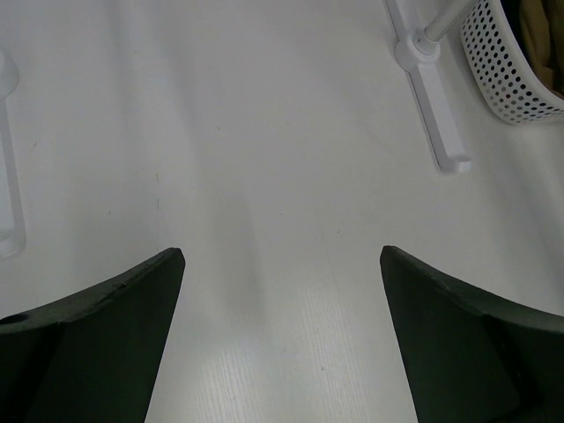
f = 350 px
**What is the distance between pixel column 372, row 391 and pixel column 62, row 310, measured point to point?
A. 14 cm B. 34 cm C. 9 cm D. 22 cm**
B

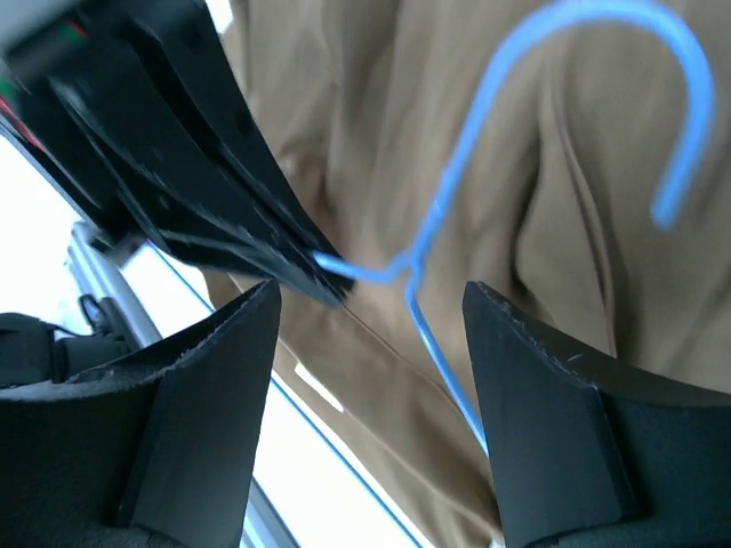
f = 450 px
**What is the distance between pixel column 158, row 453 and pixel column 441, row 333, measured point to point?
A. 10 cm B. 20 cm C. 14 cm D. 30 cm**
B

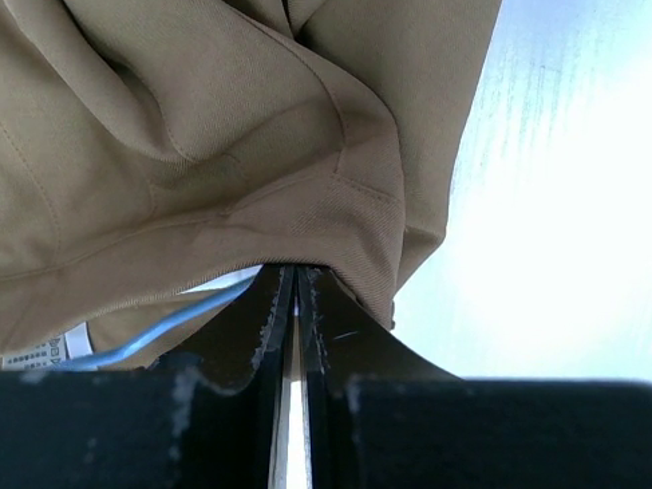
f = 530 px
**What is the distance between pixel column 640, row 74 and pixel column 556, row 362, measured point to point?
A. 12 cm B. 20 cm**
A

